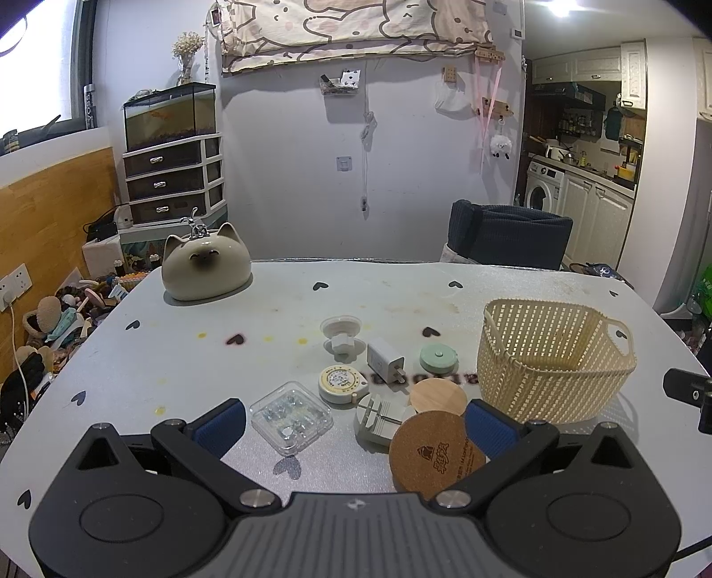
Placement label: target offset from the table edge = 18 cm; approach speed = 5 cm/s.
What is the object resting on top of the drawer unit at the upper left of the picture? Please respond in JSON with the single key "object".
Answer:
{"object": "glass tank"}
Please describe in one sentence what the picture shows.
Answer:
Two dark robotic gripper arms face a white table holding assorted small objects and a woven basket, with a chair and a kitchen area visible in the background.
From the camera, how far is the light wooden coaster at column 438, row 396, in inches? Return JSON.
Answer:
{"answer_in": 14.5}
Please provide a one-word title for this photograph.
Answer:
Tabletop
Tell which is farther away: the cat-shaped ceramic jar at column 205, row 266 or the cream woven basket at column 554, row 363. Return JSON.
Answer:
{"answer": "cat-shaped ceramic jar"}
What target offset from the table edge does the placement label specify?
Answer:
The placement label specifies a target offset of 18 cm from the table edge.
